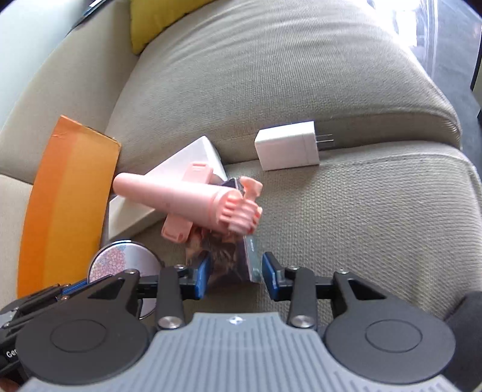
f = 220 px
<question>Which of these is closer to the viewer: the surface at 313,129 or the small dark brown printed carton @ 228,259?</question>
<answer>the small dark brown printed carton @ 228,259</answer>
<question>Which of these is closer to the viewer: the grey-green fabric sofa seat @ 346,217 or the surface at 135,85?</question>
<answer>the grey-green fabric sofa seat @ 346,217</answer>
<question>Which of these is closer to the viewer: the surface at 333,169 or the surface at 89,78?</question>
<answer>the surface at 333,169</answer>
